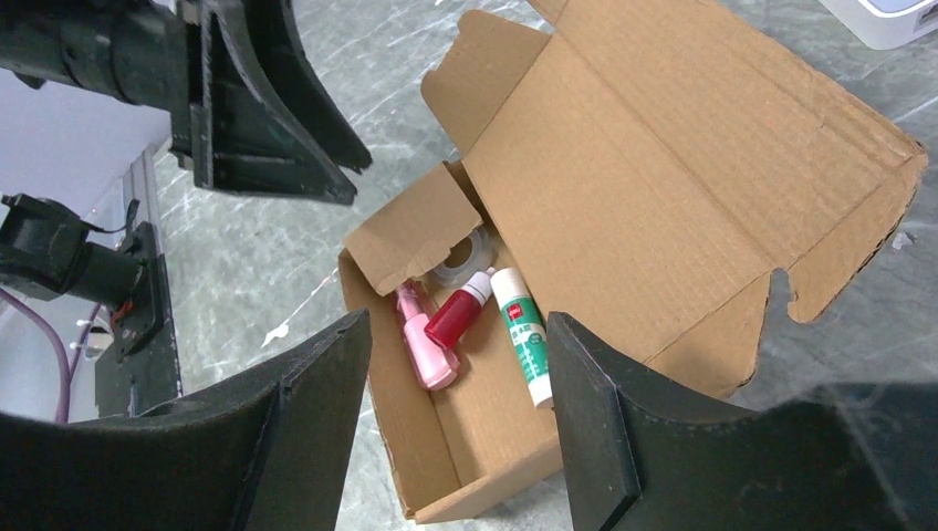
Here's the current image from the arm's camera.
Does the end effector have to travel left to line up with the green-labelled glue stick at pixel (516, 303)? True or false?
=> False
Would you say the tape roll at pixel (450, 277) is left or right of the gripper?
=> Left
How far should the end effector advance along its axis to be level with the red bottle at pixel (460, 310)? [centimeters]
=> 8.3 cm
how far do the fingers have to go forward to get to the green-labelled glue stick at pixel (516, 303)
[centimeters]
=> 7.6 cm
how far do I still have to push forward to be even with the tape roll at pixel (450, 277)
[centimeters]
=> 11.5 cm
